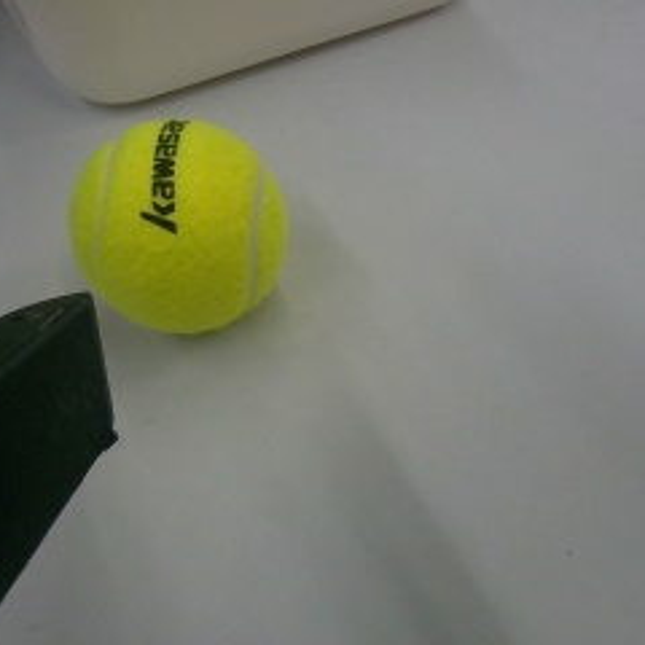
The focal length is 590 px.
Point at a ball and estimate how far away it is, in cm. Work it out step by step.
Position in the image: (181, 227)
Endpoints: (177, 119), (177, 334)
Span in the image = 334 - 119 = 215 px
Real span ≈ 6.3 cm
Distance from the camera = focal length × real span / span in the image = 590 × 6.3 / 215 = 17.3 cm
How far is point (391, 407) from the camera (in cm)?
19.0
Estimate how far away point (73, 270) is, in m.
0.221
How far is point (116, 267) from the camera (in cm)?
16.3
